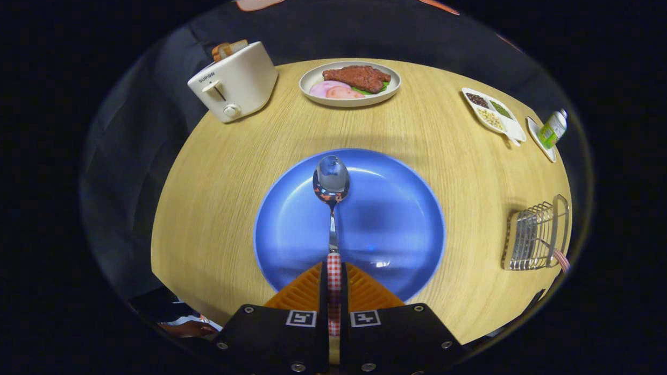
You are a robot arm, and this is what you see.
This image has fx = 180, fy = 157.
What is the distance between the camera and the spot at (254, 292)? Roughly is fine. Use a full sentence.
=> The estimated depth of the spot at (254, 292) from the camera is 17cm.
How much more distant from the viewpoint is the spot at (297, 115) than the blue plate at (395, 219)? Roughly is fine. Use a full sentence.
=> The spot at (297, 115) sits deeper in the scene than the blue plate at (395, 219), by 10cm.
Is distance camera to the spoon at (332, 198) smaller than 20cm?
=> yes
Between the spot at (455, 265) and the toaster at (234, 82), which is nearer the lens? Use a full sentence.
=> Of the toaster at (234, 82) and the spot at (455, 265), the camera is closer to the spot at (455, 265).
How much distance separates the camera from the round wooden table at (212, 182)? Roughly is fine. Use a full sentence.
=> Measured from the camera, the round wooden table at (212, 182) is 25cm away.
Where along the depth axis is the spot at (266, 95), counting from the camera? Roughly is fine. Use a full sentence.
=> Seen from the camera, the spot at (266, 95) lies at a depth of 29cm.
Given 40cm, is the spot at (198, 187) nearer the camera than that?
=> yes
